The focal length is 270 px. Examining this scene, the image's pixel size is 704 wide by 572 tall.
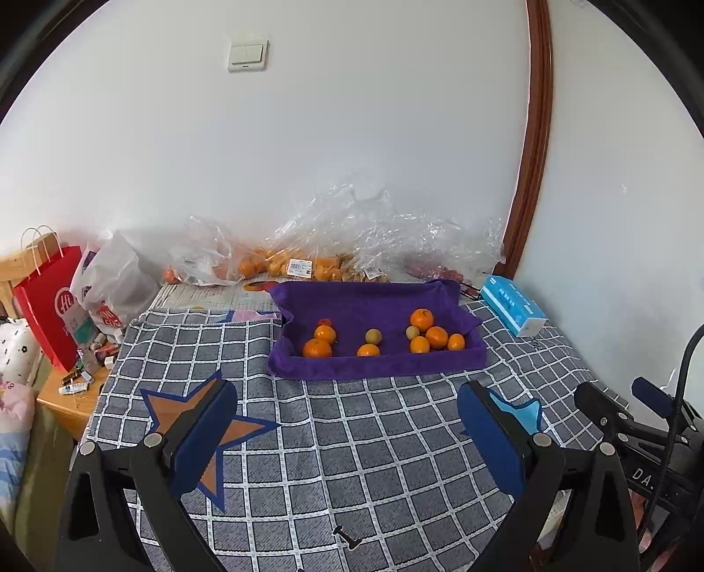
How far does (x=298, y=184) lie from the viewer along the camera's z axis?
0.576 metres

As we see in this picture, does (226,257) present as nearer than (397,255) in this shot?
Yes

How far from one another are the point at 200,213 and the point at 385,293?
1.561 ft

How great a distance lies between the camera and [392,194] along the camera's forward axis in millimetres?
627

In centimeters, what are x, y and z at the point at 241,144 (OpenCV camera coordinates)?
(-23.6, -36.0, 49.6)

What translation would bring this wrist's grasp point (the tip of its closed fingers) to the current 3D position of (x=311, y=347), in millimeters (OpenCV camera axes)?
(-49, 24, 240)

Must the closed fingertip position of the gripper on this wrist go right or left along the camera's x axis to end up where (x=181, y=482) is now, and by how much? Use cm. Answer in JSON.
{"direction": "left", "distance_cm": 4.9}

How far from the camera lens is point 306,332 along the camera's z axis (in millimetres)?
438

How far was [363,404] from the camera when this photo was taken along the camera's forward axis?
1.109 feet

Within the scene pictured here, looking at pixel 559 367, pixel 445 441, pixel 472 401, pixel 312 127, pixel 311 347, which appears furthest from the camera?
pixel 312 127

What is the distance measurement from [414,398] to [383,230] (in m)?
0.366

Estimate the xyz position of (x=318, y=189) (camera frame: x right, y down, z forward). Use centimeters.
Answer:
(-6.7, -27.1, 59.2)

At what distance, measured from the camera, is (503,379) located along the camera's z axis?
383 millimetres

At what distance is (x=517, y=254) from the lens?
0.729 meters

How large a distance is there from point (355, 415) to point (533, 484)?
29.3 cm

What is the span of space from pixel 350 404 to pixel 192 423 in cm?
28.4

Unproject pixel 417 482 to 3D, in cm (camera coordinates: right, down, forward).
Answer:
(7.8, 19.5, 24.5)

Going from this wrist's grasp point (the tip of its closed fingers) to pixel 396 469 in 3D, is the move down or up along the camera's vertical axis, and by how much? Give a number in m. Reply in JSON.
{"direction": "down", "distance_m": 0.147}

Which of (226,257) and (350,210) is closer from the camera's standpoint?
(226,257)

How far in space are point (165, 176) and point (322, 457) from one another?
666 mm

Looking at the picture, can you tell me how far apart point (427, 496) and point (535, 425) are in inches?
8.31

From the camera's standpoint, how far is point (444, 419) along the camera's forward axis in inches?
12.74

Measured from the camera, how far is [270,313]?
1.555ft

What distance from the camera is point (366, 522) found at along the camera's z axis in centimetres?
20.5

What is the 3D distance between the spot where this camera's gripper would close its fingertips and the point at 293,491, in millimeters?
190

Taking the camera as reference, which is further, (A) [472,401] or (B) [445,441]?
(B) [445,441]

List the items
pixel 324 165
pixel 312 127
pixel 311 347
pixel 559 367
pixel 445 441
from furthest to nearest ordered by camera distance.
pixel 324 165
pixel 312 127
pixel 559 367
pixel 311 347
pixel 445 441
